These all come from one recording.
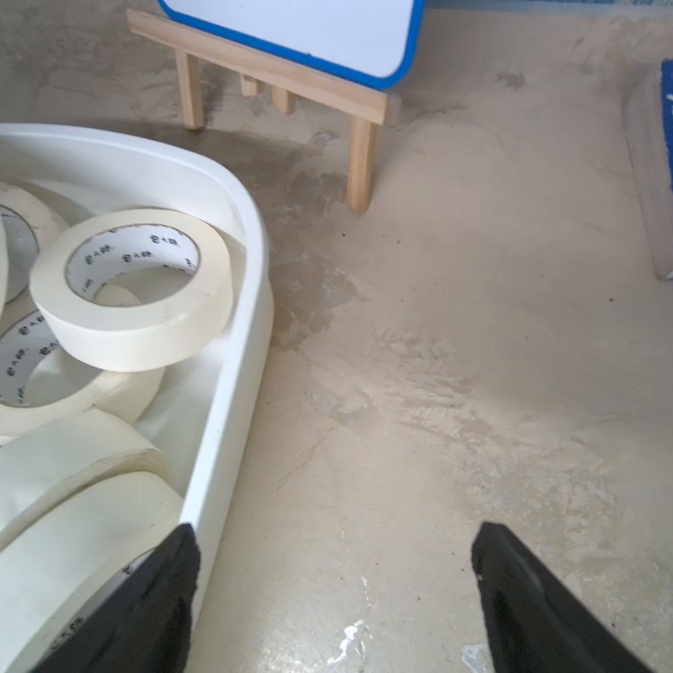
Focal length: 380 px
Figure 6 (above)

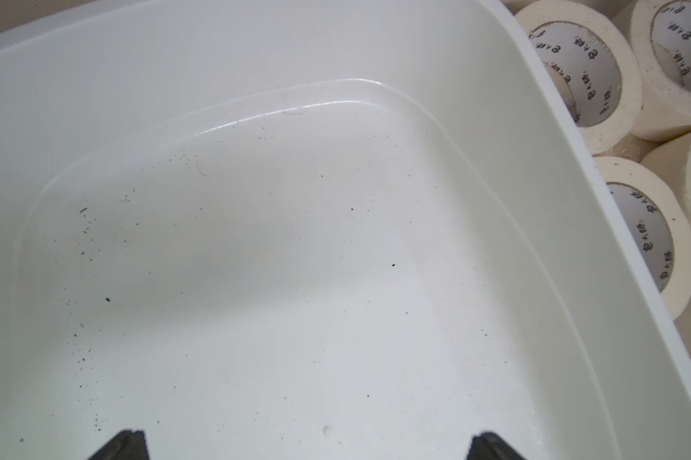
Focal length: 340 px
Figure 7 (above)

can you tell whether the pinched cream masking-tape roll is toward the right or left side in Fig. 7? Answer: Right.
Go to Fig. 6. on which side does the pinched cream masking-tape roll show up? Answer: Left.
